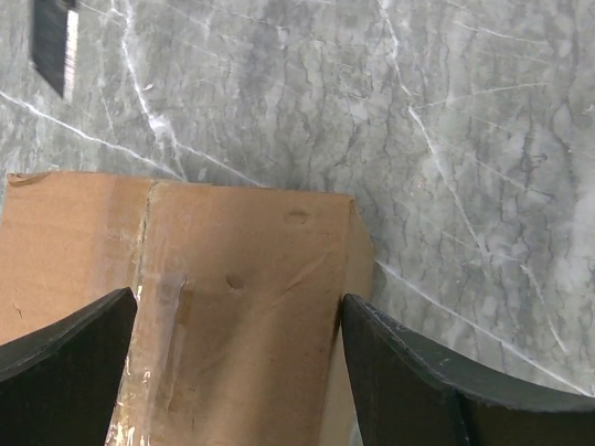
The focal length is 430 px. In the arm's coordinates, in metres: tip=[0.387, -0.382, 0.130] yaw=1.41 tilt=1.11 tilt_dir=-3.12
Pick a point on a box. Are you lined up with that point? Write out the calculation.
Box: at (234, 413)
Going straight down, the gripper lands at: (236, 302)
Error right in the picture ≈ 0.002 m
Error up in the picture ≈ -0.035 m
Picture right, in the arm's axes = (cos(yaw), sin(yaw)) = (cos(1.41), sin(1.41)) = (0.160, 0.987)
Picture up, in the arm's axes = (-sin(yaw), cos(yaw)) = (-0.987, 0.160)
Move = error right × picture right + error up × picture up = 0.002 × (0.160, 0.987) + (-0.035) × (-0.987, 0.160) = (0.035, -0.004) m
New position = tip + move = (0.387, -0.382) + (0.035, -0.004) = (0.422, -0.386) m
Length of the move = √(0.035² + (-0.004)²) = 0.035 m
Lined up (within 0.02 m)? 0.035 ≥ 0.02, so no
